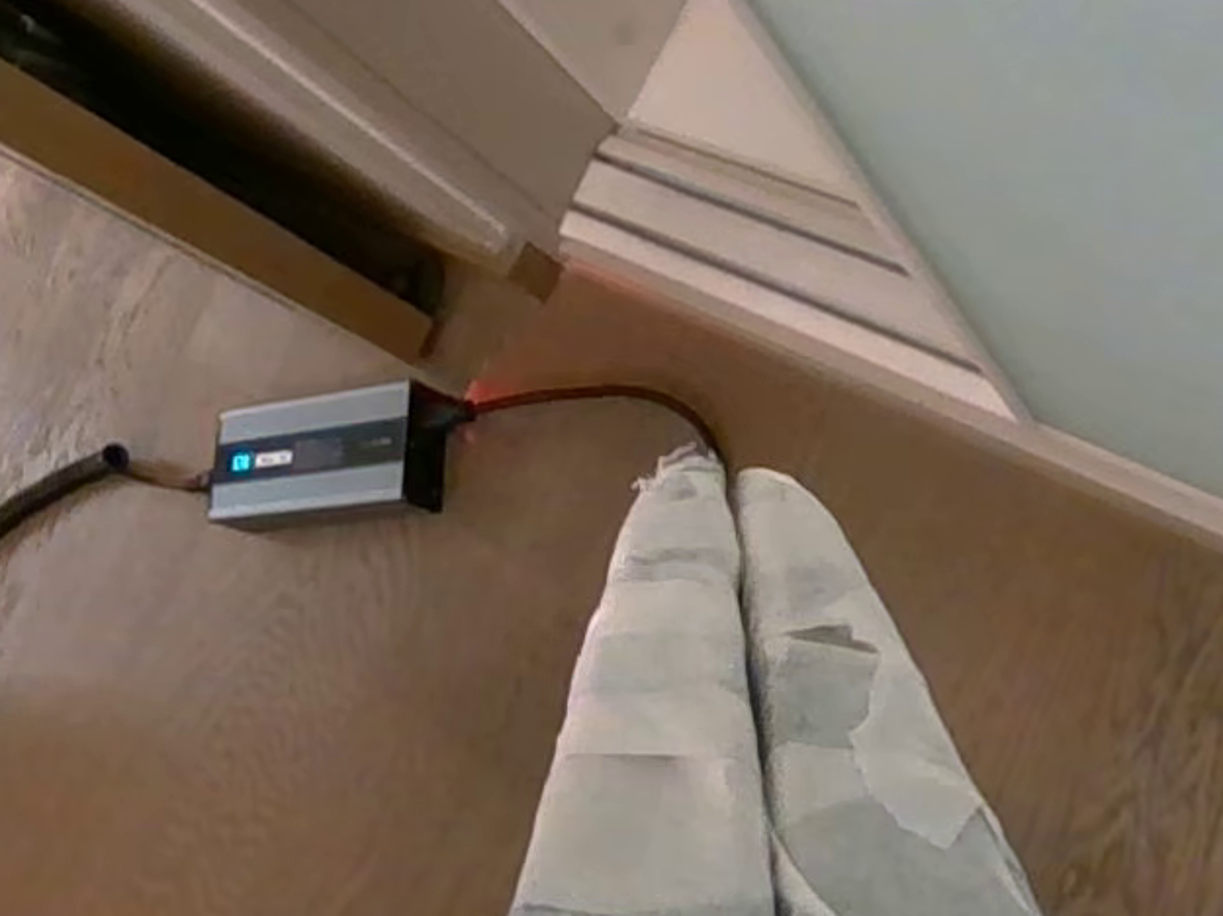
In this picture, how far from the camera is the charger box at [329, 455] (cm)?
107.3 cm.
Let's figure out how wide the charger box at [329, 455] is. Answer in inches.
4.5 in.
